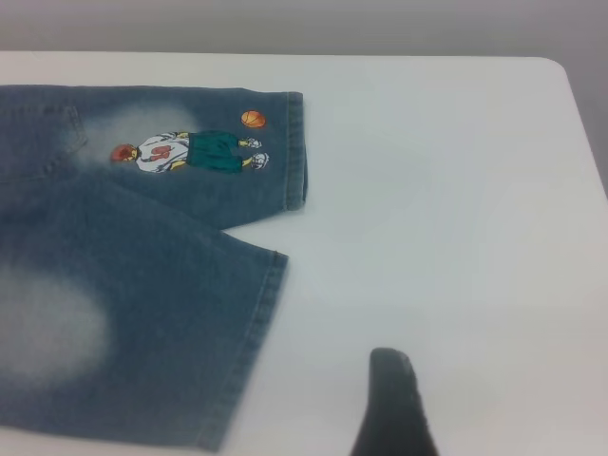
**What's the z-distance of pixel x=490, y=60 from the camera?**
73.5cm

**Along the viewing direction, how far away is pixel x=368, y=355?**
49.0cm

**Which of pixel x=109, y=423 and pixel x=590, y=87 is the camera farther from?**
Pixel x=590, y=87

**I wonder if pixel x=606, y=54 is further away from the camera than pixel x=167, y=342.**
Yes

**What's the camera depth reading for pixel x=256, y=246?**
55.5cm

